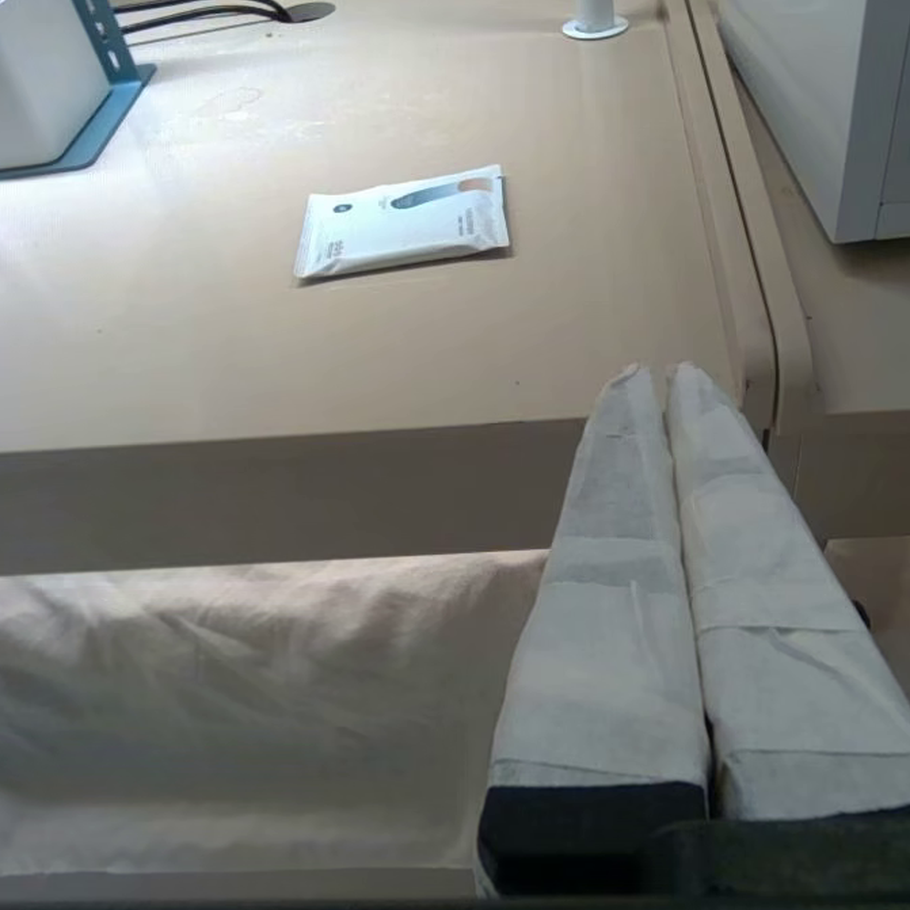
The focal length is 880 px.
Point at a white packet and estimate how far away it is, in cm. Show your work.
Position in the image: (404, 220)
Opposite edges: (299, 240), (504, 206)
Size in pixels = √((504 - 299)² + (240 - 206)²) = 208 px
Real size ≈ 12.4 cm
Depth = focal length · real size / size in pixels = 880 · 12.4 / 208 = 52.5 cm
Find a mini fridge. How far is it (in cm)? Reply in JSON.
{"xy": [802, 110], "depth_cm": 49.1}
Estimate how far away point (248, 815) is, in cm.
79.5
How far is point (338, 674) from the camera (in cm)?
74.1
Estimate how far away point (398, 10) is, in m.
0.840
